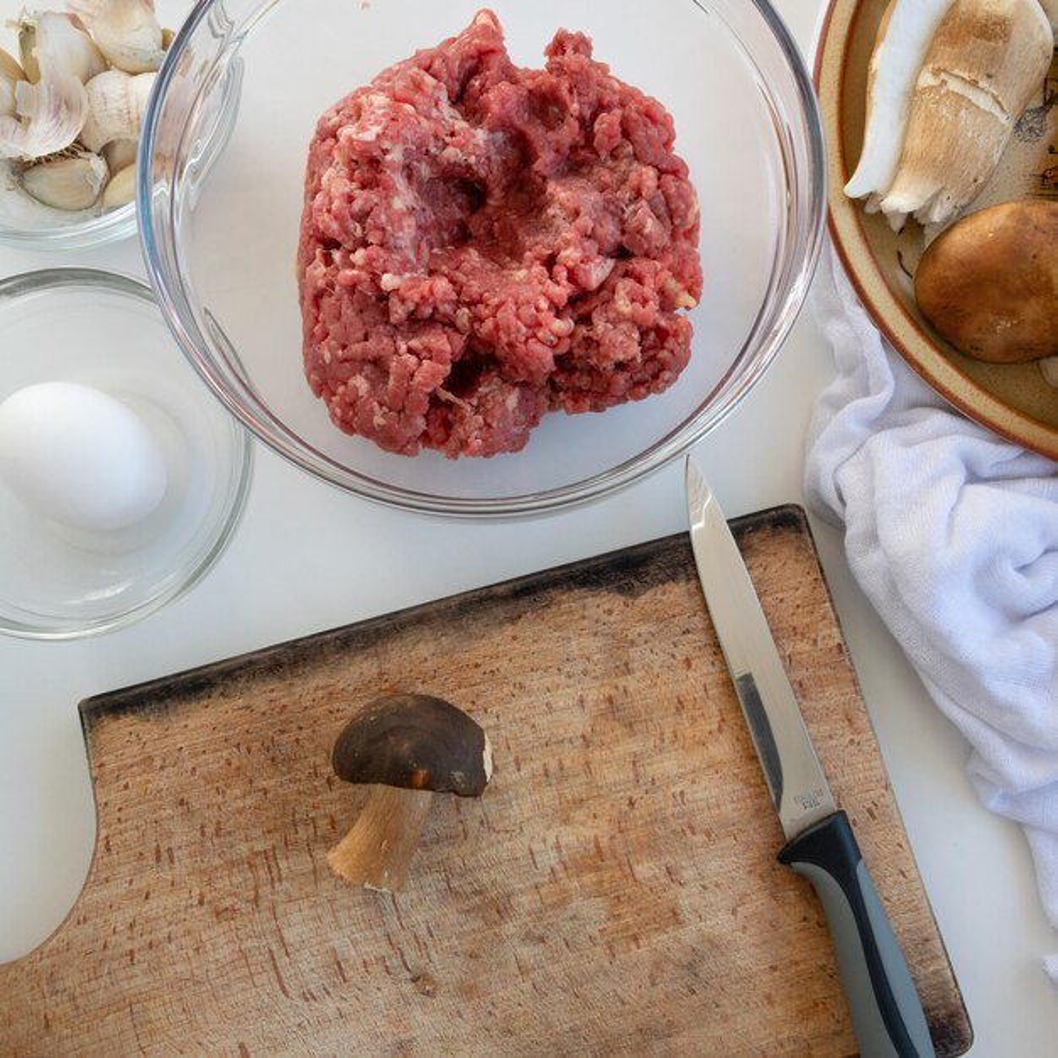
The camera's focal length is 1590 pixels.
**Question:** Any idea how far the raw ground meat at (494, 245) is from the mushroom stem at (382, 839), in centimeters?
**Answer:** about 19.4 centimeters

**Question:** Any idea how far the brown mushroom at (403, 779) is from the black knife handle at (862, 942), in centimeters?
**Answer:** about 16.1 centimeters

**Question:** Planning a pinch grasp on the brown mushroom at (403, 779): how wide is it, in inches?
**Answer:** about 1.9 inches

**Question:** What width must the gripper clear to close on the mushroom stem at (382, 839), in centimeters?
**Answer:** about 2.2 centimeters

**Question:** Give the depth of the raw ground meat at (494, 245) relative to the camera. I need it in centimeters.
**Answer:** about 48.3 centimeters

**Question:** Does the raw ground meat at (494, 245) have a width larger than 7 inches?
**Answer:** no

